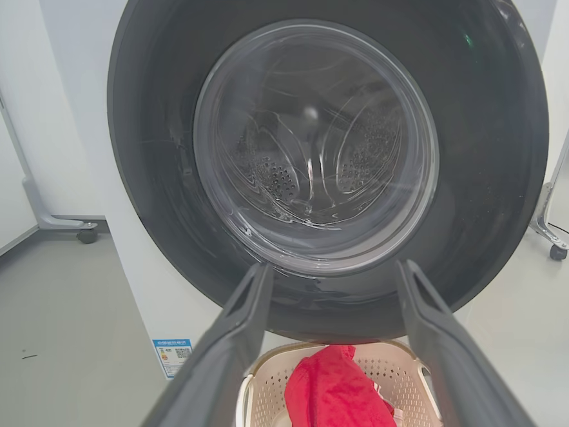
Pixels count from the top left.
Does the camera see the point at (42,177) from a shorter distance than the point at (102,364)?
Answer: no
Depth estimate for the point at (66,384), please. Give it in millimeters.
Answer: 558 millimeters
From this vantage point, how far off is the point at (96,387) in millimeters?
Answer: 557 millimeters
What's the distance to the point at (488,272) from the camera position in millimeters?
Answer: 314 millimeters
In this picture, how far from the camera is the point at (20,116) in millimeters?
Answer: 981 millimeters
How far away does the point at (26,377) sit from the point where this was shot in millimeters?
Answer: 561 millimeters
